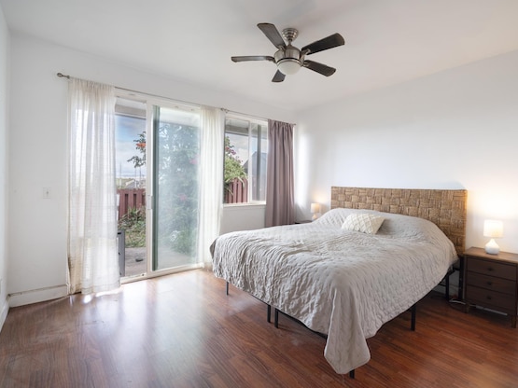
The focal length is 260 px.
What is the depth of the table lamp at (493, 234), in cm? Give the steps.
Edges: (493, 219), (493, 254)
Real size ≈ 35.7 cm
Apparent size = 254 - 219 = 35 px
Depth = focal length * real size / apparent size = 260 * 35.7 / 35 = 265.2 cm
